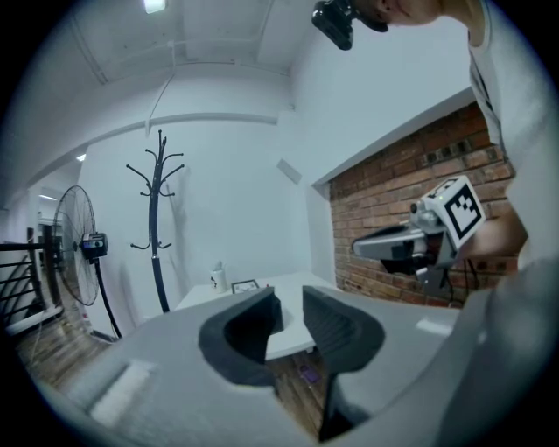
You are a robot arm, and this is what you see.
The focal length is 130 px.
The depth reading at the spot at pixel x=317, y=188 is 974 millimeters.
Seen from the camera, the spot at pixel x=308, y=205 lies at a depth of 944 millimeters.
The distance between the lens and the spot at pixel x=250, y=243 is 958 millimeters.
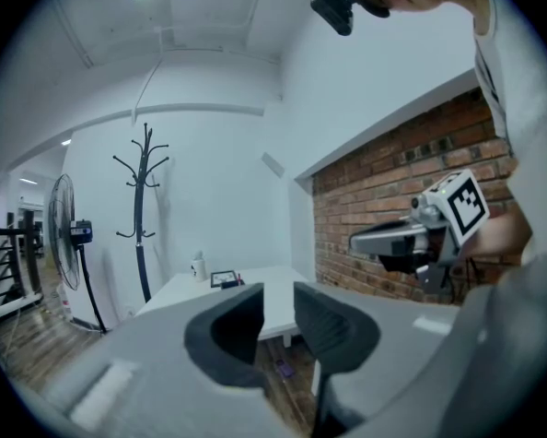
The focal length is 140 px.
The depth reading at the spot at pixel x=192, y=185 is 938 millimeters.
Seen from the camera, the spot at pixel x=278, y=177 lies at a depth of 1141 millimeters.
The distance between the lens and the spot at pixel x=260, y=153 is 1100 millimeters.
